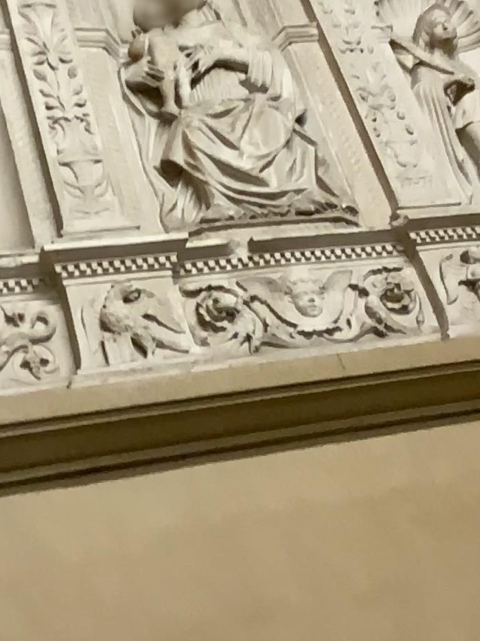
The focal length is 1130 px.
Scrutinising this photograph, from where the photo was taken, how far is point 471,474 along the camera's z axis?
219 centimetres

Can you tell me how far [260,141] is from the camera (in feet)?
8.21

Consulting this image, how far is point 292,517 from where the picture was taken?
2.01 meters

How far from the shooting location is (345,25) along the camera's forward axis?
2.79 meters

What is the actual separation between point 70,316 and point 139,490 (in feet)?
1.18

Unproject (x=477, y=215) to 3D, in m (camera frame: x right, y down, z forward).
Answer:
(0.54, -0.24, 2.61)

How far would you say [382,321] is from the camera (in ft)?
7.59

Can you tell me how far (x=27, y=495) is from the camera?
1871 mm

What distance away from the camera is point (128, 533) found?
6.22 ft

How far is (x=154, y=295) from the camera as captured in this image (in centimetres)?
218

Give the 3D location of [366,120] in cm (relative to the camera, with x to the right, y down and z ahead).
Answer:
(30, -47, 264)

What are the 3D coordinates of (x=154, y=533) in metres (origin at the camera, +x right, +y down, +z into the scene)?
(-0.14, 0.35, 1.91)

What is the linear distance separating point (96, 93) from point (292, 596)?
113 cm

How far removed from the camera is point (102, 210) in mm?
2267
